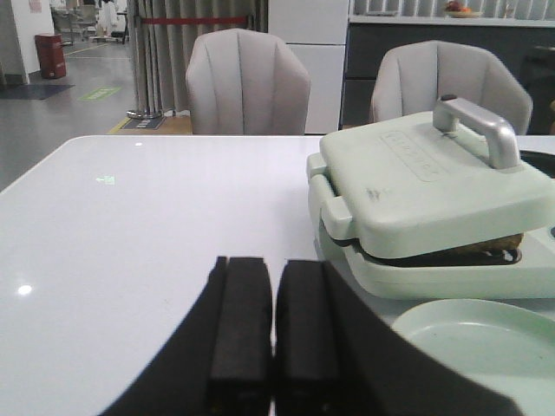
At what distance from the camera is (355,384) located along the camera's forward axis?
69mm

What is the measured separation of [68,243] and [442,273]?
0.401 metres

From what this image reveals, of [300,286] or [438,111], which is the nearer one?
[300,286]

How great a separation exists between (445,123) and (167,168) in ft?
1.453

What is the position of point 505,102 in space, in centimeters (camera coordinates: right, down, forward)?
(68.2, -25.9, 129.1)

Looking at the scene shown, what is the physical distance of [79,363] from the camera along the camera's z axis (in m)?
0.330

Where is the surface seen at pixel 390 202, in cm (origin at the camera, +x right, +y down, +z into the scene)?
(9.7, 1.2, 36.7)

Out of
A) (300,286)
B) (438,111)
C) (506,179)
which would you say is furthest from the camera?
(438,111)

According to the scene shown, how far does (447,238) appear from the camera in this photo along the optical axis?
1.129 ft

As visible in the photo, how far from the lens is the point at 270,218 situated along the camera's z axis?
555 millimetres

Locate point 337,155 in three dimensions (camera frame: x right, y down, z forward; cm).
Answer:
(6.8, -3.8, 48.4)

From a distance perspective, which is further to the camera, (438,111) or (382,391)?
(438,111)

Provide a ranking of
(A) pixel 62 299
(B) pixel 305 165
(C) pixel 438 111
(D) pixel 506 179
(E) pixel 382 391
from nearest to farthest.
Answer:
(E) pixel 382 391
(D) pixel 506 179
(A) pixel 62 299
(C) pixel 438 111
(B) pixel 305 165

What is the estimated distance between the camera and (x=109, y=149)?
2.612 feet

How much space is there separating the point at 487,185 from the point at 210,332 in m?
0.335

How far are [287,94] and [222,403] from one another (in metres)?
1.673

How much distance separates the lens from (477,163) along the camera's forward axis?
393 mm

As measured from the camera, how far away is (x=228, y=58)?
5.496 feet

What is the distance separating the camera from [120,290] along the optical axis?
0.412 metres

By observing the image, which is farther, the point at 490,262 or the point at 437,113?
the point at 437,113

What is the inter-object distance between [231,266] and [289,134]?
5.428 feet

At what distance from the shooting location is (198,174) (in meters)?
0.692

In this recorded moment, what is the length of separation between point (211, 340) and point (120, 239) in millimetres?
456
